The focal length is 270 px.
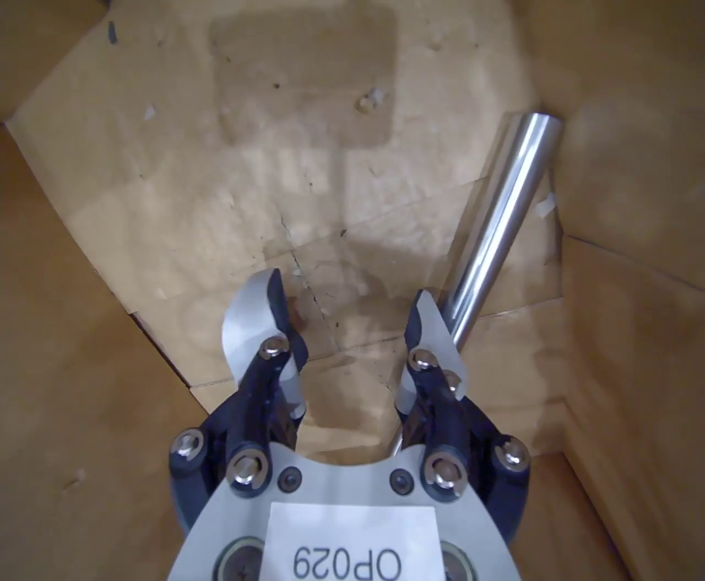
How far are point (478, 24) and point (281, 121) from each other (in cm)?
31.7

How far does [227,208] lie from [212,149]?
105 millimetres

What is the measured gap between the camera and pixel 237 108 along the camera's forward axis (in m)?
0.43

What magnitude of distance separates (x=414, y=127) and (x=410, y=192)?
9.6cm

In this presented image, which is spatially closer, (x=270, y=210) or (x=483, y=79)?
(x=483, y=79)

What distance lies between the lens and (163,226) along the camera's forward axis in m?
0.54

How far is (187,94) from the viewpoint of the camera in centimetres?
43.2

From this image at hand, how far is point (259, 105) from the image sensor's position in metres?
0.43

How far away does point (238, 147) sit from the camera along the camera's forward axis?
461mm

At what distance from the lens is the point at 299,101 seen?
0.41 meters

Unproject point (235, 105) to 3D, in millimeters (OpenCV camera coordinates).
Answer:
(-182, -325, 432)

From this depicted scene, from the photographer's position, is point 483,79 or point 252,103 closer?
point 483,79

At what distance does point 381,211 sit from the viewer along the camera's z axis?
0.46 meters

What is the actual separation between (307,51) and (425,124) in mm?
210

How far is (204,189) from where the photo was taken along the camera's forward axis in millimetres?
500

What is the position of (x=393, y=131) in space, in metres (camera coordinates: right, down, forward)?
(0.080, -0.259, 0.405)

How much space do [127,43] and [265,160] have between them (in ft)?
1.02

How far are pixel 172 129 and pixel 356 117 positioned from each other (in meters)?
0.34

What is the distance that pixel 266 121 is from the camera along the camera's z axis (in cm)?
43.6

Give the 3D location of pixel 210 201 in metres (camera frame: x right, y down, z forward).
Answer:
(-0.261, -0.189, 0.510)
